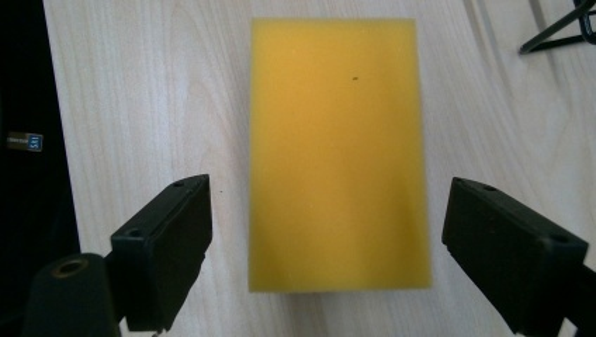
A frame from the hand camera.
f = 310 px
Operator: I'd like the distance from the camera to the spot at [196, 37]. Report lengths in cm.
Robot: I'd estimate 16.1 centimeters.
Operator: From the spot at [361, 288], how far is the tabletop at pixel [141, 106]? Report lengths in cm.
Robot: I'd say 13.6 centimeters.
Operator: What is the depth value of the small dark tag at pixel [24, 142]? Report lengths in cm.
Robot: Maybe 24.7 centimeters.
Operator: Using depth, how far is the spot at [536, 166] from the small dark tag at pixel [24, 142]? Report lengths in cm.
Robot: ~35.7 centimeters
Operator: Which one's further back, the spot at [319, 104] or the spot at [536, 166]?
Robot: The spot at [536, 166] is further.
